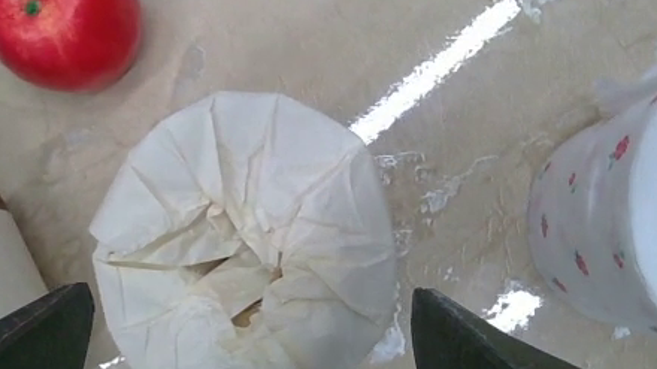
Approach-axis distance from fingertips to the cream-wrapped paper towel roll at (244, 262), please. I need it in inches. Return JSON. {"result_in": 1.6}
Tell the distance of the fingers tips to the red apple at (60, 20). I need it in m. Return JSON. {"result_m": 0.191}
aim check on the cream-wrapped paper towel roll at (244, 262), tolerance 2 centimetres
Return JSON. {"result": false}
